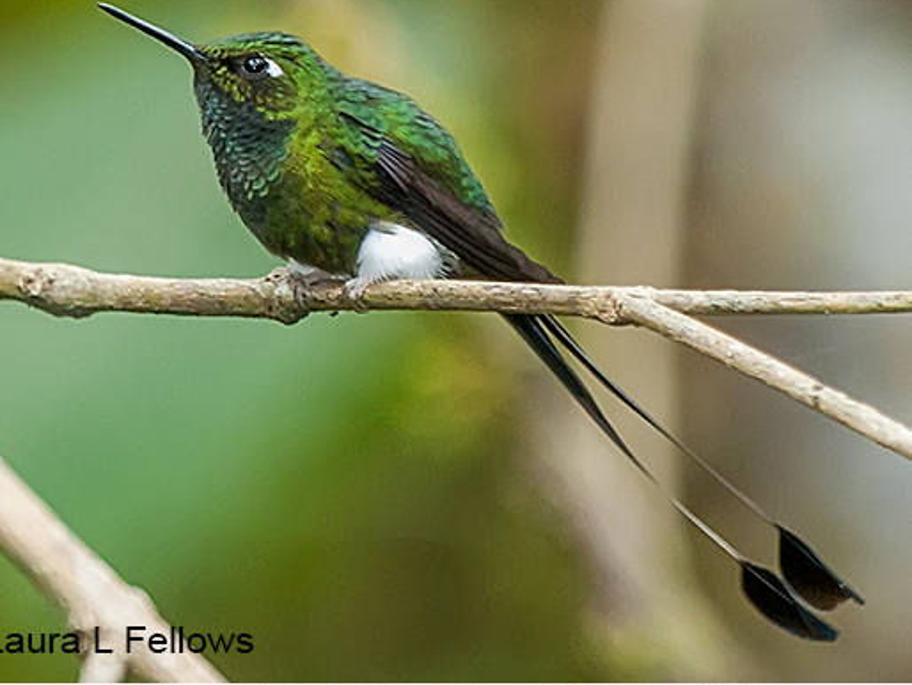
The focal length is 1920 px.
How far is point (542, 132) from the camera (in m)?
0.24
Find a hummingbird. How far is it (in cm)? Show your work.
Position in the image: (417, 222)
Edge pixels: (98, 4), (833, 606)
Span in the image = sqrt((833 - 98)^2 + (606 - 4)^2) = 950 px
Physical span ≈ 10.6 cm
Depth = focal length * physical span / span in the image = 1920 * 10.6 / 950 = 21.4 cm
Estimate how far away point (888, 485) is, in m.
0.23
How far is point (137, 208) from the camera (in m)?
0.21
